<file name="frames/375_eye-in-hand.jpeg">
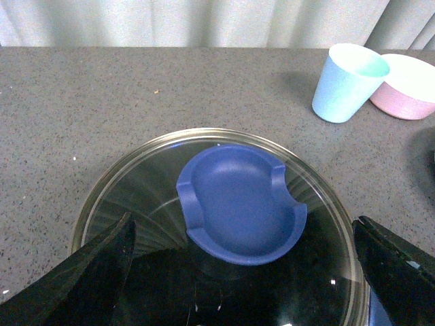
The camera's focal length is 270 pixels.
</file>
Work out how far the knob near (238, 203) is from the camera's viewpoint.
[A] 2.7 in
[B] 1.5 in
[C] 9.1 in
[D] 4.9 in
D
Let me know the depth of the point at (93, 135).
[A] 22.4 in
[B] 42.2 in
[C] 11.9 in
C
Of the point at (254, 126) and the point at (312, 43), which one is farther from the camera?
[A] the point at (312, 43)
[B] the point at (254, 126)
A
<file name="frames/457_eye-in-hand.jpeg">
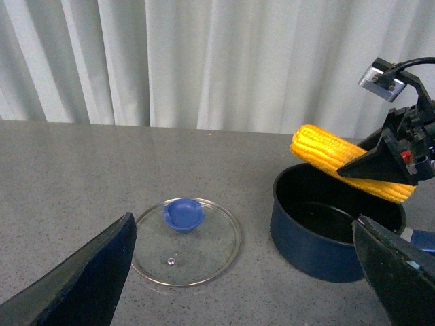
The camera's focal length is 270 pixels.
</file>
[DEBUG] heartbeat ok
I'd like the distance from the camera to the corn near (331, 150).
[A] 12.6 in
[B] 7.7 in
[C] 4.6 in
A
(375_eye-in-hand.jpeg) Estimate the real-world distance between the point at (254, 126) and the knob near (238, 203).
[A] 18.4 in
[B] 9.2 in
B
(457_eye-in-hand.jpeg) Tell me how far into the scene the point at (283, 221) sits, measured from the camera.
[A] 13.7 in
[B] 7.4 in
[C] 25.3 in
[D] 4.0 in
A
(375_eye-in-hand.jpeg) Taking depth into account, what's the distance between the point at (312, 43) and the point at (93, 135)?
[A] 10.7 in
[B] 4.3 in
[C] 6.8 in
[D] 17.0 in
D
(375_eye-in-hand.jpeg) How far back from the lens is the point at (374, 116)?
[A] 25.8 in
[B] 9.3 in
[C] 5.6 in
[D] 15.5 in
D
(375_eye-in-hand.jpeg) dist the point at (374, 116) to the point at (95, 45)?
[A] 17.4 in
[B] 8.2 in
A
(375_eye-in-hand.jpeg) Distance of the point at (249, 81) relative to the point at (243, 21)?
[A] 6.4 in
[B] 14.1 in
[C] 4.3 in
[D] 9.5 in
C
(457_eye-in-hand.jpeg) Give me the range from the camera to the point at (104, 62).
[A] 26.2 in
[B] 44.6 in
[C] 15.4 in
A
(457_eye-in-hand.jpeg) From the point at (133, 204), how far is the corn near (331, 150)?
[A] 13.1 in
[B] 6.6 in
A
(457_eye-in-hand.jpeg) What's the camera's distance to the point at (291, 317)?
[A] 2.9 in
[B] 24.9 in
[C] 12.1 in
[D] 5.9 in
C
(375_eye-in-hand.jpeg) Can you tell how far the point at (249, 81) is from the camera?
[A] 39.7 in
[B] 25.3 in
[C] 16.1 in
C
